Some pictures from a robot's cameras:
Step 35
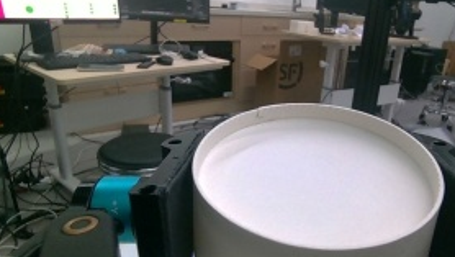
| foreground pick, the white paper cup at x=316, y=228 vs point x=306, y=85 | the white paper cup at x=316, y=228 |
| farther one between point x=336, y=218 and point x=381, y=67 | point x=381, y=67 |
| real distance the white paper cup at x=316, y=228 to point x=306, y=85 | 111 in |
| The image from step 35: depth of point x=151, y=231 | 3 in |
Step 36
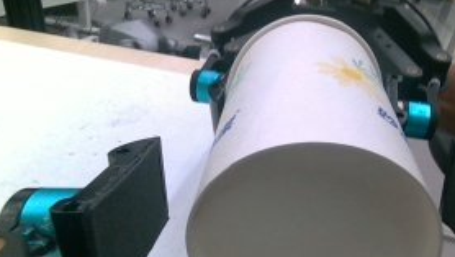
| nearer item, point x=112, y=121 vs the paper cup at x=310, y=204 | the paper cup at x=310, y=204 |
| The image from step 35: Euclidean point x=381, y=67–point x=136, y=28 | 66 in |
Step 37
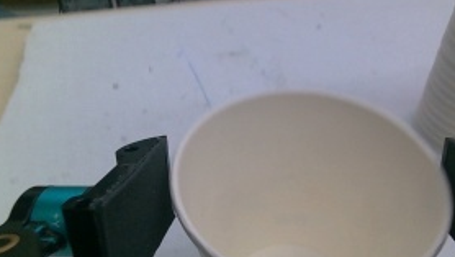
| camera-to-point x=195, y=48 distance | 13 in |
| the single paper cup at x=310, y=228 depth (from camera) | 6 in |
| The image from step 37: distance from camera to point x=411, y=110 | 10 in |
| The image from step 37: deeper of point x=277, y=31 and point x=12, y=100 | point x=277, y=31 |
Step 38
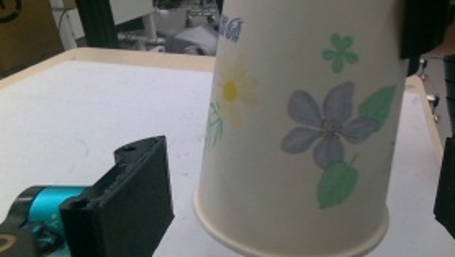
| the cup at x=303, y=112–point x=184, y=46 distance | 77 in |
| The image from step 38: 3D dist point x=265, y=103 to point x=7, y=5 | 102 in |
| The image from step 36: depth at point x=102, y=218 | 3 in |
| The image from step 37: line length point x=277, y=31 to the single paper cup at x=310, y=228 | 10 in |
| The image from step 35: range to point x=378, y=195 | 3 in |
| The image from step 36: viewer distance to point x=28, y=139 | 13 in |
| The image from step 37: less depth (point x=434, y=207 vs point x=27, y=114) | point x=434, y=207 |
